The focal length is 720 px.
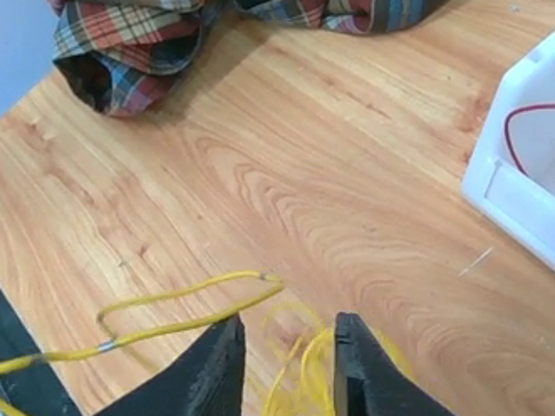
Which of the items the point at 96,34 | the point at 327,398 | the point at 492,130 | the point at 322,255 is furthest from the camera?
the point at 96,34

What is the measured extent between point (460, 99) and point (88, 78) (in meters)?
0.255

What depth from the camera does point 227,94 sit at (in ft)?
1.653

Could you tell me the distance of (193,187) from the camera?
1.550ft

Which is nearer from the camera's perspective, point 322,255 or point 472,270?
point 472,270

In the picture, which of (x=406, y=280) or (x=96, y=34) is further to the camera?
(x=96, y=34)

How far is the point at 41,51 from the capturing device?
625 millimetres

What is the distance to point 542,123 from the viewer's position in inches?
13.57

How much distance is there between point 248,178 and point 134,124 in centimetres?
11.6

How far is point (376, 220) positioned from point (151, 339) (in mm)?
148

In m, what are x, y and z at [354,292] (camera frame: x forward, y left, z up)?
(0.386, -0.042, -0.046)

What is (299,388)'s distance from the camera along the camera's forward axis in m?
0.370

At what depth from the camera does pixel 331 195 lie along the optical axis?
42.6 cm

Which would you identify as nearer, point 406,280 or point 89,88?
point 406,280

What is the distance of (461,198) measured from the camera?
0.390 m

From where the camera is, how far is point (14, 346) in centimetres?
47.6

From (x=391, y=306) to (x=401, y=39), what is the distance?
0.187 meters

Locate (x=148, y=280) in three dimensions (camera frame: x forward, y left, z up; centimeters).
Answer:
(44.6, 7.8, -4.5)

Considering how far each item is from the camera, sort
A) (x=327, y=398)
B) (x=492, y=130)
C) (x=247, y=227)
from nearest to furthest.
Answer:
(x=492, y=130) → (x=327, y=398) → (x=247, y=227)

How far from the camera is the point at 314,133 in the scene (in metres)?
0.455

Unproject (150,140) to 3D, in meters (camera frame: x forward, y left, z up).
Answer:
(0.511, 0.088, 0.047)

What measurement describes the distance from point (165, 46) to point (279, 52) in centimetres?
7.7

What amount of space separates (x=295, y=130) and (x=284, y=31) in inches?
3.58
